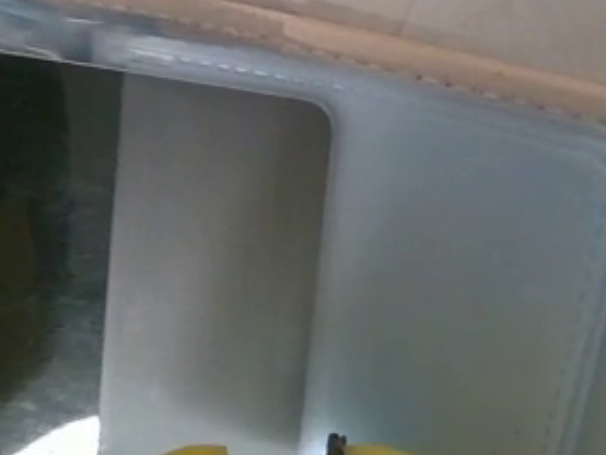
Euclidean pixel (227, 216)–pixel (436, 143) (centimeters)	2.7
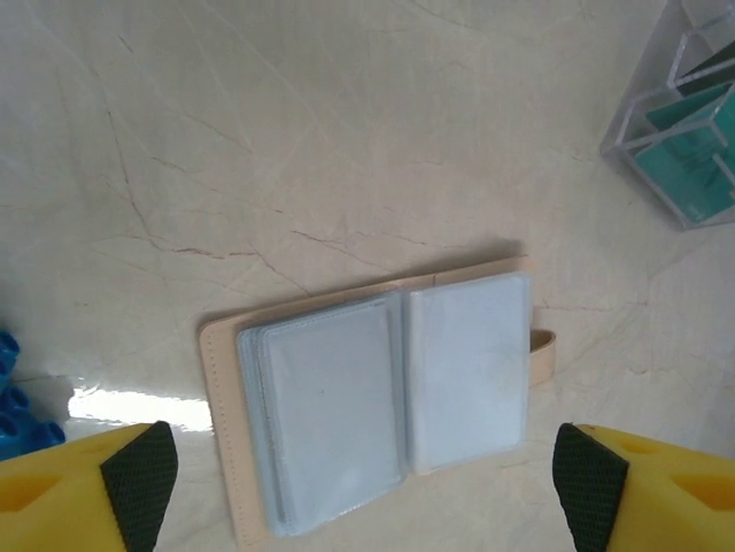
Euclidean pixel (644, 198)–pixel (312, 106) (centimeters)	21.6
